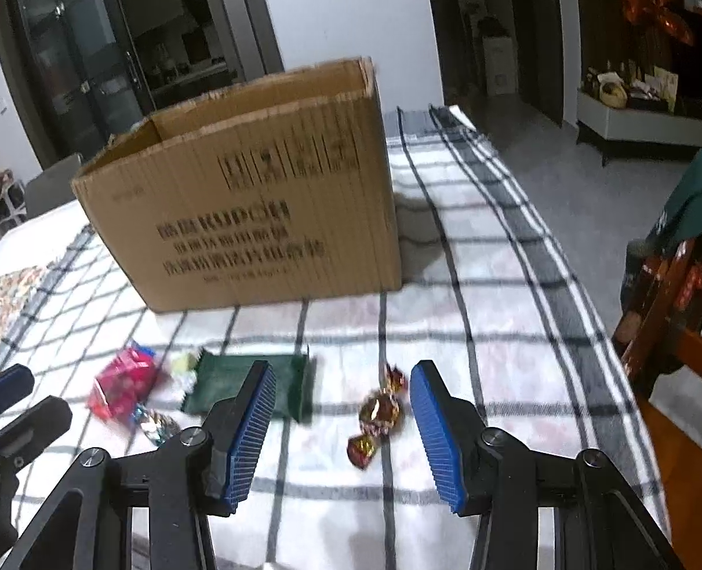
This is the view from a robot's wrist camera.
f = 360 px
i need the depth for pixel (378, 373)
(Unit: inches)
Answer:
8.7 in.
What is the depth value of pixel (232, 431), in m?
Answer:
0.081 m.
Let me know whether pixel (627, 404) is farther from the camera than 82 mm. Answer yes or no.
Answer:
Yes.
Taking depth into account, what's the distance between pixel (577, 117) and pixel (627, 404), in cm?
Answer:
244.4 cm.
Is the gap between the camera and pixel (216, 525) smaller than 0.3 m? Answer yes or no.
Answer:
Yes.
